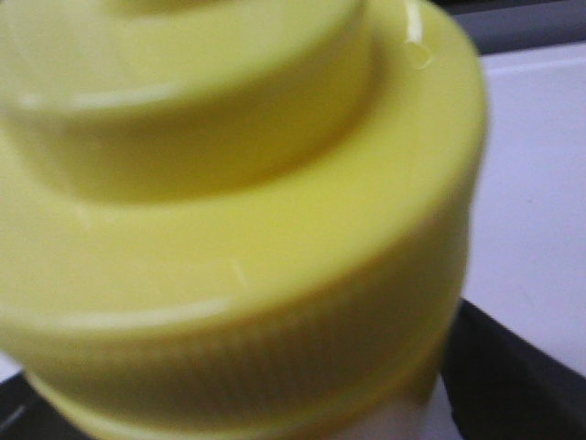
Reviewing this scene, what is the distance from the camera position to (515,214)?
241 millimetres

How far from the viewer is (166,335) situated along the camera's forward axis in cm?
16.7

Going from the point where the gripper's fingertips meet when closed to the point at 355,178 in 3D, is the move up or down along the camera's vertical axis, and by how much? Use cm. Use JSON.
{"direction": "up", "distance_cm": 4.8}

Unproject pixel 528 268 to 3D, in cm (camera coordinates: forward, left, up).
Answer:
(21.9, -11.5, -2.8)

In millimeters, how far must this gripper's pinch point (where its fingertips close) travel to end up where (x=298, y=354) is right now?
64

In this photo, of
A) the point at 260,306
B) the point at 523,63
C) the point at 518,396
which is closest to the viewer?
the point at 518,396

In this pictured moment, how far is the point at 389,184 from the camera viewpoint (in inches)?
9.28

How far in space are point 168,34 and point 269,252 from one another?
105 millimetres

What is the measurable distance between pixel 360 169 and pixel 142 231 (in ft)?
0.371

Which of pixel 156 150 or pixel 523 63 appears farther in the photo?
pixel 523 63

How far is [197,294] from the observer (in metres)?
0.183

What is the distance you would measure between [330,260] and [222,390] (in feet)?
0.222

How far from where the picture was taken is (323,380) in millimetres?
177

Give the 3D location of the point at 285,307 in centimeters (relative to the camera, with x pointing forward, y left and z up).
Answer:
(17.9, 0.2, -3.9)

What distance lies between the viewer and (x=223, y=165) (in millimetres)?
226

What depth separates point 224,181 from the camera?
0.745ft

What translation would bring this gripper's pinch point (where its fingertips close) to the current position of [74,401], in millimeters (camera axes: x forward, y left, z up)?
(-35, 42, -2)

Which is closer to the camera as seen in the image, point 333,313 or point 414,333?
point 333,313

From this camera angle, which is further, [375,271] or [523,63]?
[523,63]

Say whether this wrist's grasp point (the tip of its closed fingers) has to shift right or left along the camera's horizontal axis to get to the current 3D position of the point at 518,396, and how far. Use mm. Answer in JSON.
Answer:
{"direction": "right", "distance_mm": 38}

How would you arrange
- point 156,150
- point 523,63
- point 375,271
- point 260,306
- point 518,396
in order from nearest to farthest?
1. point 518,396
2. point 260,306
3. point 375,271
4. point 156,150
5. point 523,63

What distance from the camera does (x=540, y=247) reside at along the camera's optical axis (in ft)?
0.740

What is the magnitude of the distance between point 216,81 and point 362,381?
147 mm

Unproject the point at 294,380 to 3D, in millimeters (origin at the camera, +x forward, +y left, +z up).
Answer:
(170, -2, -64)

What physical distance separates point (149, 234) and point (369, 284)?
4.07 inches

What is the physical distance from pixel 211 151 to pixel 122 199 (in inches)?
2.02

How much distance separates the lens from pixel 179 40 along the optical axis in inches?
7.93
